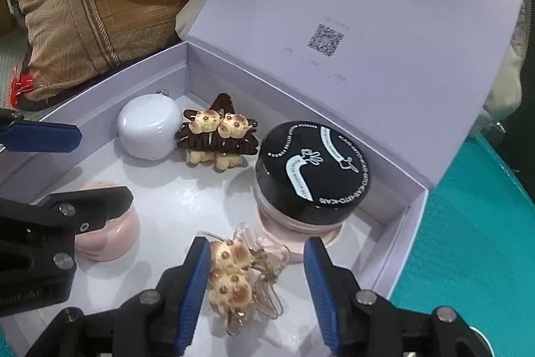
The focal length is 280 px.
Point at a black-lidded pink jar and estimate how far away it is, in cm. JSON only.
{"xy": [313, 175], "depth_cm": 14.4}
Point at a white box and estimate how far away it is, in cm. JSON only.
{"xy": [426, 31], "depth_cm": 13.8}
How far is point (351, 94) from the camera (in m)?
0.166
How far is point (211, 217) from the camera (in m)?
0.181
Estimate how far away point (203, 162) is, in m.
0.205
